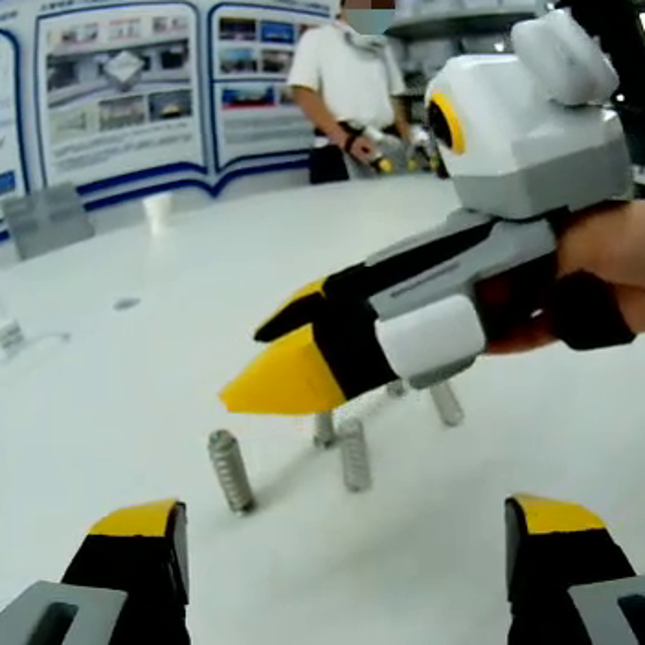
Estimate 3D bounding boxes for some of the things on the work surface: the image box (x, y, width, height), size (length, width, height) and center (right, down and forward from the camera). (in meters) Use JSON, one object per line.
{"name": "metal spring", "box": [208, 430, 47, 85], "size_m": [0.015, 0.006, 0.056], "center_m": [-0.048, 0.082, 0.191]}

